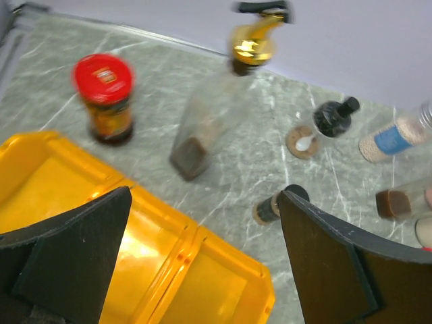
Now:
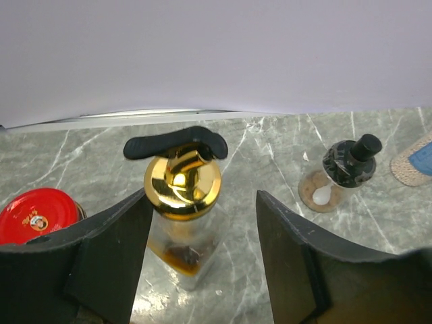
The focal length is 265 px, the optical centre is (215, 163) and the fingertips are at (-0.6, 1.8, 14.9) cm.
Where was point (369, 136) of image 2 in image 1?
[353, 99]
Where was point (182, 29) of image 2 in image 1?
out of view
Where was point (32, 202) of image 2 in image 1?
[104, 61]
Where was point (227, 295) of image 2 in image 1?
[213, 193]
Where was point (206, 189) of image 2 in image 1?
[264, 51]
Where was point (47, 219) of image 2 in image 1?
[116, 74]
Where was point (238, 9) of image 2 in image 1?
out of view
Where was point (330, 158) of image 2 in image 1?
[320, 110]
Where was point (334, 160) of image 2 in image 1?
[322, 112]
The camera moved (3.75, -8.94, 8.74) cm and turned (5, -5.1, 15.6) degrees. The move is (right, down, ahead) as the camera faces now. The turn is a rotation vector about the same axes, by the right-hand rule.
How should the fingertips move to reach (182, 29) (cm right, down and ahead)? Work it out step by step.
In image 1: out of view, so can't triangulate
Depth by eye ≈ 33.2 cm
Right of the camera ≈ -4.1 cm
Down from the camera ≈ -17.0 cm
From the fingertips = (right, down, depth) − fingertips = (-4.1, -17.0, 33.2) − (-0.6, 1.8, 14.9) = (-3.5, -18.8, 18.3) cm
Between the fingers? no
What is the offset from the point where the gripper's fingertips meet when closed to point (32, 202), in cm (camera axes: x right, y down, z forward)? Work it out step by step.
In image 1: (104, 61)
Lens distortion: small
Corrected for the turn = (104, 61) rotated by (-5, 5.1, -15.6) degrees = (114, 118)
Disparity in y = 118 − 202 = -84 px
Pixels from centre = 118 − 163 = -45 px
Depth = (focal length × move down − pixels from centre × move ahead) ÷ disparity = (265 × (-8.94) − (-45) × 8.74) ÷ (-84) = (-2369.1 − (-393.3)) ÷ (-84) = -1975.8 ÷ (-84) = 23.5 cm
Right of the camera ≈ -16.4 cm
Down from the camera ≈ 3.5 cm
From the fingertips = (right, down, depth) − fingertips = (-16.4, 3.5, 23.5) − (-0.6, 1.8, 14.9) = (-15.8, 1.7, 8.6) cm
Between the fingers? no
